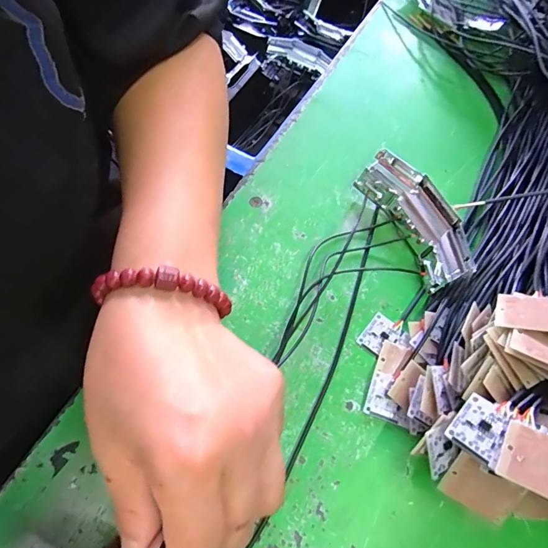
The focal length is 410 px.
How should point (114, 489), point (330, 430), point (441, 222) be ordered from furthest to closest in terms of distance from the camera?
point (441, 222), point (330, 430), point (114, 489)

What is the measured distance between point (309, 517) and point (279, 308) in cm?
11.7

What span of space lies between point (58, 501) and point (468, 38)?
0.447 m

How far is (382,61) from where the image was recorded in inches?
14.24

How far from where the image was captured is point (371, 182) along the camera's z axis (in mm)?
283

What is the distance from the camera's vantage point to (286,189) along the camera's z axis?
30.3 centimetres

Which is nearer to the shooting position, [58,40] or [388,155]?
[58,40]

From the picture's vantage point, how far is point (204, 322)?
187 mm

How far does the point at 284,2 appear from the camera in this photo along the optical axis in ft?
2.147

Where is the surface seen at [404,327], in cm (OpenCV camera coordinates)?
(8.2, 3.3, 25.7)

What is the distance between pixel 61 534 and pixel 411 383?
20.3 cm

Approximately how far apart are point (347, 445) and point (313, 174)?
0.634ft

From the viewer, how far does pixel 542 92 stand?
0.331m

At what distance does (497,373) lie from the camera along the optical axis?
0.201 m

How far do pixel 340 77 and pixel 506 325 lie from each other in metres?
0.252

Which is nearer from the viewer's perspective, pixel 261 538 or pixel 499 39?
pixel 261 538

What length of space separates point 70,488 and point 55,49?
0.213 m

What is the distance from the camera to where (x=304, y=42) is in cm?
56.4

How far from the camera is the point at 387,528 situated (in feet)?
0.703

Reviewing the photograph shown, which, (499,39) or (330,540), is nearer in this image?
(330,540)

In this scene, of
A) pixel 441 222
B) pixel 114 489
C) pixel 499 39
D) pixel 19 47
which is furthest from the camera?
pixel 499 39

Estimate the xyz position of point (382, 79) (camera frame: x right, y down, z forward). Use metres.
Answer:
(0.094, -0.169, 0.353)

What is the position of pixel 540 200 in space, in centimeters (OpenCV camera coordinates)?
(17.6, -4.8, 26.9)
